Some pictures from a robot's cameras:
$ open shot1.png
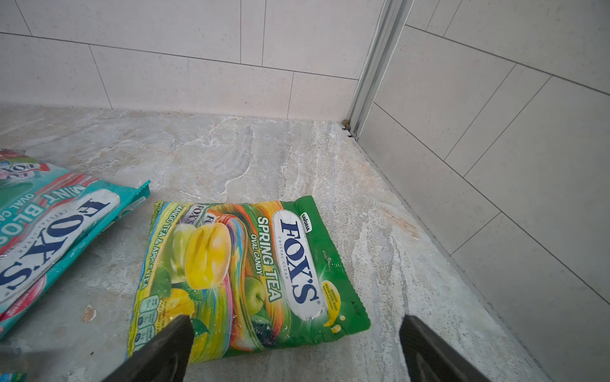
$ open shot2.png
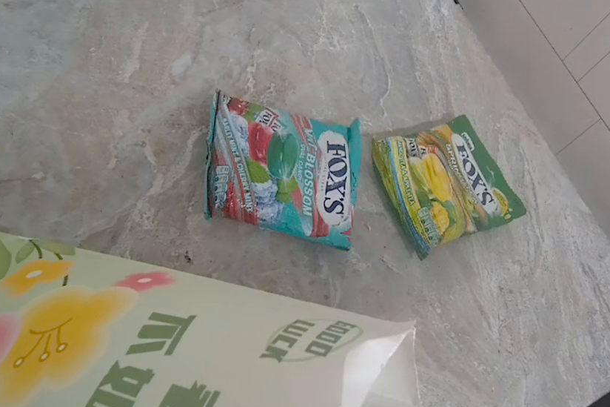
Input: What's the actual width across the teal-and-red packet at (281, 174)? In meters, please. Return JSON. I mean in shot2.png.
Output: {"estimate_m": 0.146}
